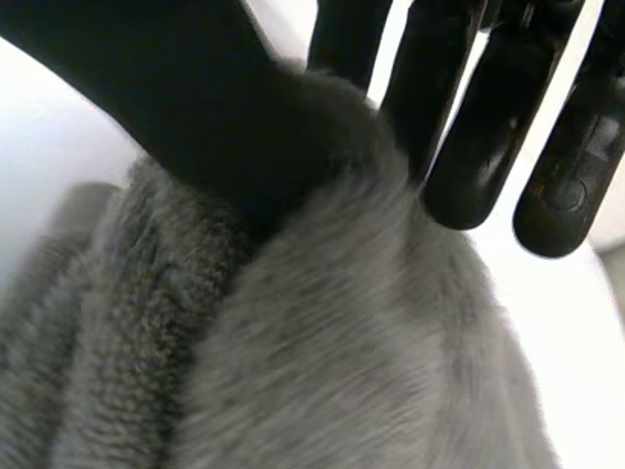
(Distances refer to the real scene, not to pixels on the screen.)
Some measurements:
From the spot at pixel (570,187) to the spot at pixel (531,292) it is 408 mm.
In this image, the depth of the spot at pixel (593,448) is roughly 456 mm.
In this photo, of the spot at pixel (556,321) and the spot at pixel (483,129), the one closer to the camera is the spot at pixel (483,129).
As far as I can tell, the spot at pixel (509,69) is 131 mm from the camera.
